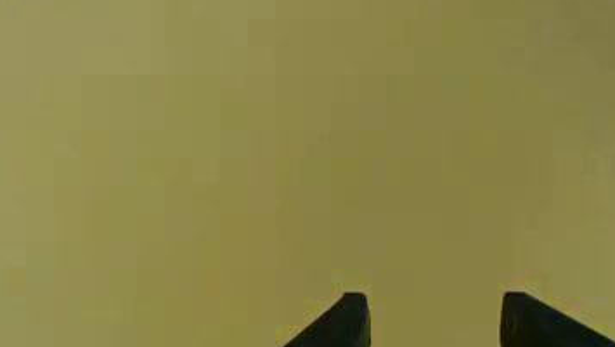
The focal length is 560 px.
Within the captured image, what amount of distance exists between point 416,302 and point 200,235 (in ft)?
0.217

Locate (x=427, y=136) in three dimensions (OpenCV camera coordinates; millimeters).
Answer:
(36, -11, 168)

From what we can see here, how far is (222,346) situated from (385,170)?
0.069 metres

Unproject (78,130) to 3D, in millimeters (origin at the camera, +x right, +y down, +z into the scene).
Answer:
(-60, -11, 161)

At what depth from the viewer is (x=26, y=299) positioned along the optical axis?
0.157 metres

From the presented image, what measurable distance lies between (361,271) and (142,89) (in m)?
0.079

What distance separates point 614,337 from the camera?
16.8cm

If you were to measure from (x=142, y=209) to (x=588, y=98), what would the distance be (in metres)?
0.140

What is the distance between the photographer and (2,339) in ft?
0.513

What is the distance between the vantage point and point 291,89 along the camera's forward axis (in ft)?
0.545

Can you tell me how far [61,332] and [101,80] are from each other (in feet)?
0.224

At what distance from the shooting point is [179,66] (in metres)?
0.164

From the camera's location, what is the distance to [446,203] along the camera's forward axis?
6.59 inches

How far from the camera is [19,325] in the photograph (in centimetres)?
15.7

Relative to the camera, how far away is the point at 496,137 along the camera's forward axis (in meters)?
0.170

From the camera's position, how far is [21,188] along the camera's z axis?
0.159 metres

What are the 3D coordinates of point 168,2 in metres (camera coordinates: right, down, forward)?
(-0.037, -0.046, 0.165)

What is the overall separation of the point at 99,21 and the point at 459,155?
0.352ft
